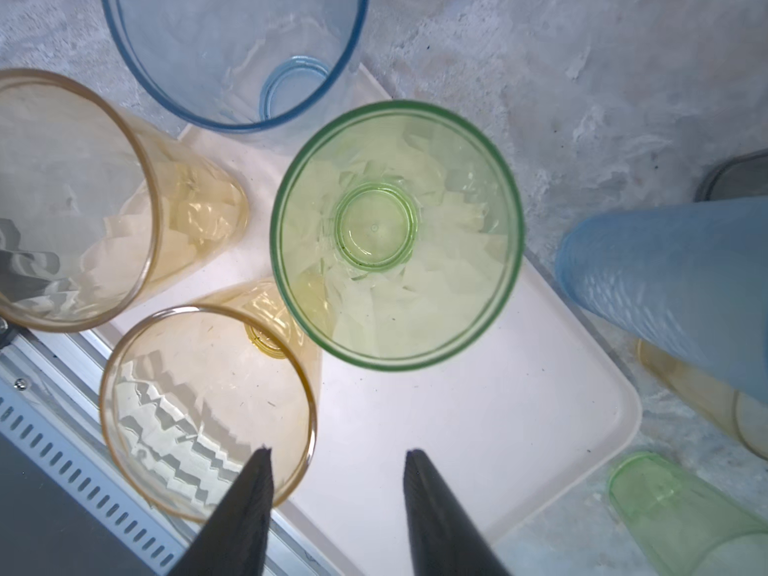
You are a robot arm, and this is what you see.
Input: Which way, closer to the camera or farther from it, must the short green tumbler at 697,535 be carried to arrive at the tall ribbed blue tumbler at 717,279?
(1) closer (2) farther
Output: (1) closer
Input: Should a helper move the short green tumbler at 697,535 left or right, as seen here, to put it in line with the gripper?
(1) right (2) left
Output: (2) left
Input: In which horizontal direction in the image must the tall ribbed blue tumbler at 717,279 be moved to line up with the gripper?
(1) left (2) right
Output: (1) left
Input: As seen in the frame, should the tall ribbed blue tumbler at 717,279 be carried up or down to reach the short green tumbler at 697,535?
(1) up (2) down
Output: (2) down
